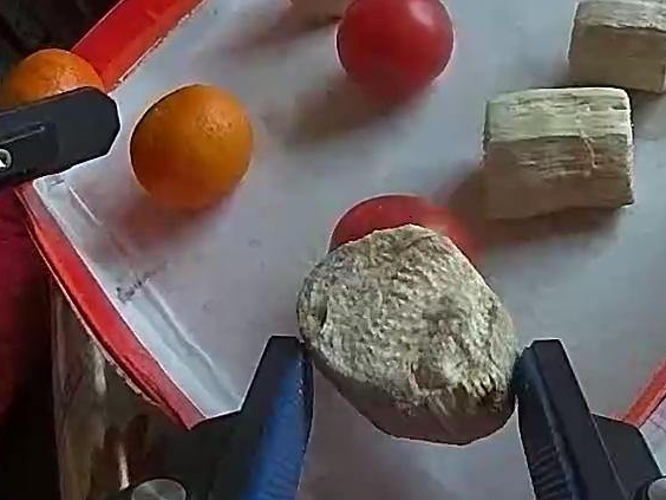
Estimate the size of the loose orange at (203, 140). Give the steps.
Actual size ≈ 3.6 cm
Edges: (139, 184), (246, 112)
Size in the image = sqrt((246 - 139)^2 + (184 - 112)^2) = 129 px
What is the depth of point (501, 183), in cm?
16.1
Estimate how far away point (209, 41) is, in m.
0.249
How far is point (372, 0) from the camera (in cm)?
19.4
